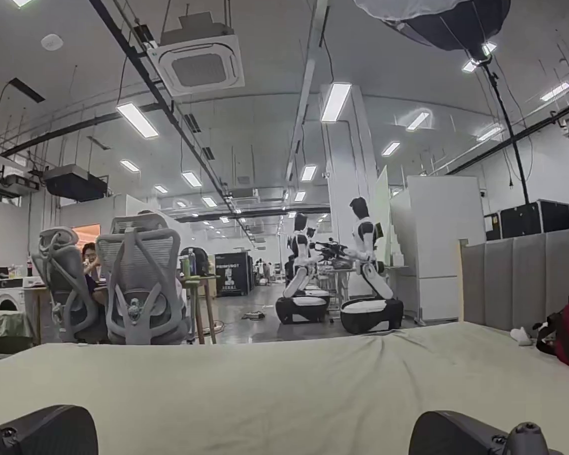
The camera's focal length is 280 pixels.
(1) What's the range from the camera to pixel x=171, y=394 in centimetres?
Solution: 54
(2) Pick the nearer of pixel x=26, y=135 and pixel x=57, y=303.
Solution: pixel x=57, y=303
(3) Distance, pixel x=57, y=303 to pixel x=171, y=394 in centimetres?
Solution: 156
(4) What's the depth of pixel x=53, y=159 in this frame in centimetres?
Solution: 574
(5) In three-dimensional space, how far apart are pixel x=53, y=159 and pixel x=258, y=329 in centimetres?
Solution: 689
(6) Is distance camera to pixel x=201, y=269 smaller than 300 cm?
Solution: Yes.
